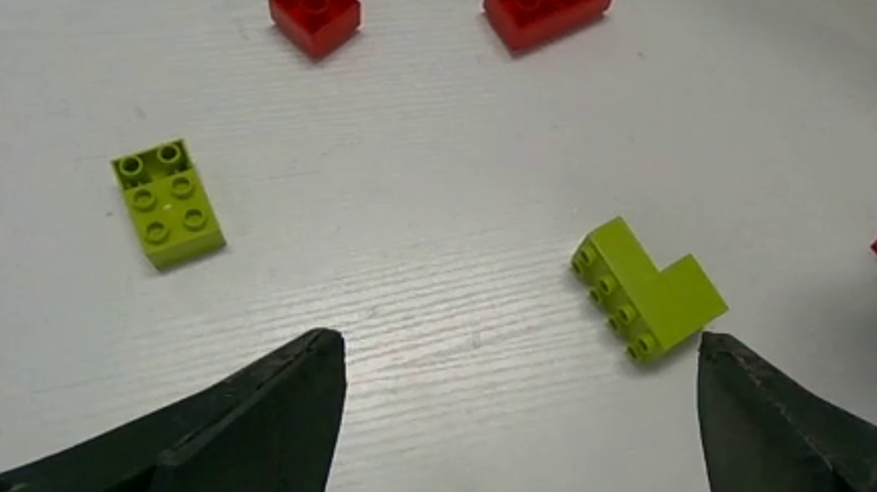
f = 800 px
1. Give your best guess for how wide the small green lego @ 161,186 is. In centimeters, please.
3.0 cm
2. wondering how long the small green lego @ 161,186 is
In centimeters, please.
5.2 cm
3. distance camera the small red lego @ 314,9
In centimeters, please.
39.2 cm
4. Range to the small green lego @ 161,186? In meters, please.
0.344 m
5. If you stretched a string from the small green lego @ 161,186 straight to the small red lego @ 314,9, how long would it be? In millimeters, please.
116 mm
